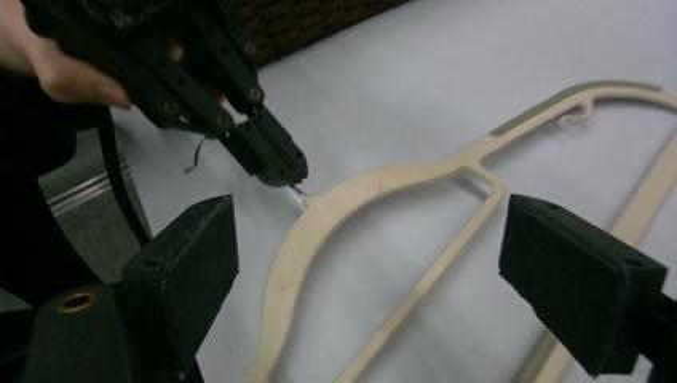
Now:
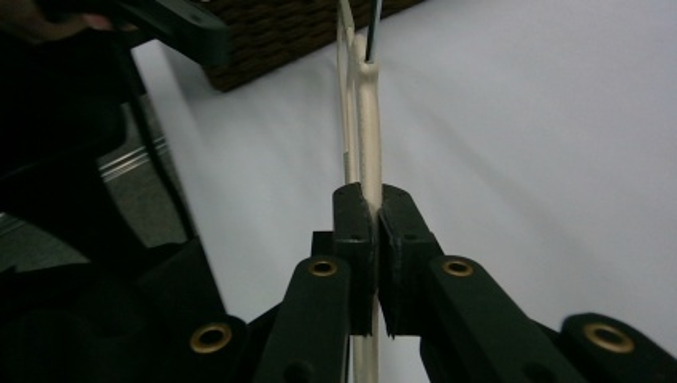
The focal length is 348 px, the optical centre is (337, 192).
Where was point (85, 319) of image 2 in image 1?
out of view
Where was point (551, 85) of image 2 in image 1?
[580, 78]
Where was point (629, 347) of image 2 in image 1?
on the gripper
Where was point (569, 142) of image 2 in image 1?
[616, 140]
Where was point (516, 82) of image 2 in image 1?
[539, 76]
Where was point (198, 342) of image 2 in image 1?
on the gripper
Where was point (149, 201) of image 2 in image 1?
[114, 231]
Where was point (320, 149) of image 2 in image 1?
[317, 157]
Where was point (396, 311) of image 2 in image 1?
on the gripper
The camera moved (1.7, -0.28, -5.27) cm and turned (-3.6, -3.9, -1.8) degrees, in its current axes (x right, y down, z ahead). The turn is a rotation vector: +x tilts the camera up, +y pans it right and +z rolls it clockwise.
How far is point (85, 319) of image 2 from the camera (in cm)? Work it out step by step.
In image 1: out of view, so can't triangulate
Depth by eye ≈ 27.8 cm
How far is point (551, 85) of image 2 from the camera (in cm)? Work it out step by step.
In image 1: (580, 78)
Lens distortion: small
With the camera's turn undone = (580, 78) rotated by (3.6, 3.9, 1.8) degrees = (628, 55)
Parallax in x = 628 − 551 = 77 px
Pixels from centre = 628 − 337 = 291 px
Depth = (focal length × move right − pixels from centre × move ahead) / parallax = (348 × 1.7 − 291 × (-5.27)) / 77 = (591.6 − (-1533.57)) / 77 = 2125.17 / 77 = 27.6 cm
